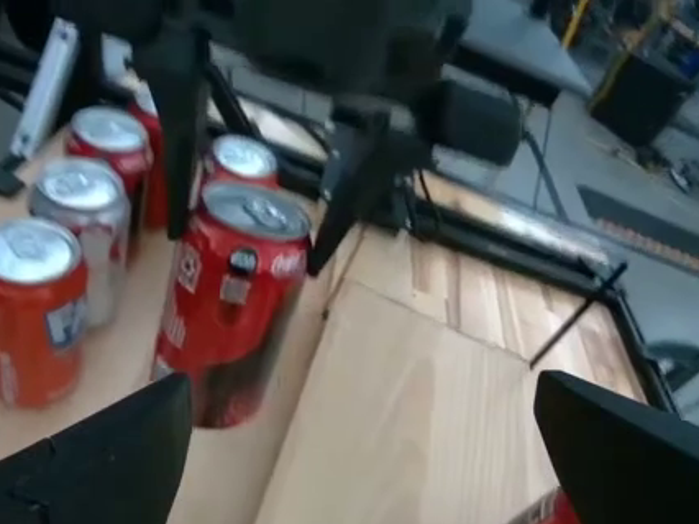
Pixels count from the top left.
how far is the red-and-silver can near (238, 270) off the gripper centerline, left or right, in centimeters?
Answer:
4.7 cm to the left
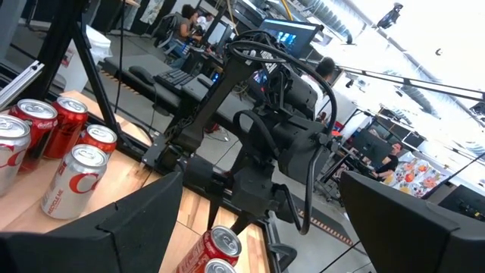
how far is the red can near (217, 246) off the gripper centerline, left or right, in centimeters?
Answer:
4.3 cm to the left
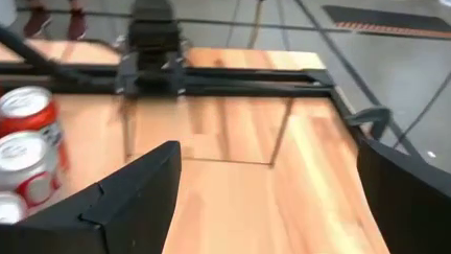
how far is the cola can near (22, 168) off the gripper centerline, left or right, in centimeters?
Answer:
22.8 cm to the left
